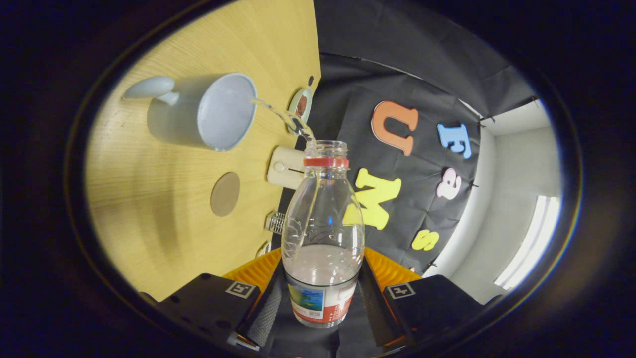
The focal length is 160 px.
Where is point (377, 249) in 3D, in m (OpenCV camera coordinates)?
(0.362, 0.492, 0.965)

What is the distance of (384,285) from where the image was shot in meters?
0.08

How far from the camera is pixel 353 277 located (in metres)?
0.10

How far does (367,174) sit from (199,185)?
777mm

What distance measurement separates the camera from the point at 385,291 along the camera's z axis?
0.07 meters

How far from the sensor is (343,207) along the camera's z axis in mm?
102

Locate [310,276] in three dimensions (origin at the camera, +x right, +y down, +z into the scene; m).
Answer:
(-0.008, 0.070, 0.093)

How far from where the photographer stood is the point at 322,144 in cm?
10.4

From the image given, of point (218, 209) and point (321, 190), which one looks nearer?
point (321, 190)

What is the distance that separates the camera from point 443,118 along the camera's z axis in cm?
80.3

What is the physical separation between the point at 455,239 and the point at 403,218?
0.86 meters

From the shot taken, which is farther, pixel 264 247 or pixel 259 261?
pixel 264 247

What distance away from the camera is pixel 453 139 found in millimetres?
848

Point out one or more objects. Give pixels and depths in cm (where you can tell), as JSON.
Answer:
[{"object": "round brown coaster", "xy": [225, 194], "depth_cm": 32.7}, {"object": "table", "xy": [164, 218]}, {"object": "cup", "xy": [208, 110]}, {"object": "thin stream", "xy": [283, 117]}, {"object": "bottle", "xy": [323, 239], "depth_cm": 9.6}]

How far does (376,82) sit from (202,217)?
104.8 cm

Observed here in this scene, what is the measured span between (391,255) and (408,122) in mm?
1022

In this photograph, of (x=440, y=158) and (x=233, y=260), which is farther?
(x=440, y=158)

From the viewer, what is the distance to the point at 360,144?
82.1cm
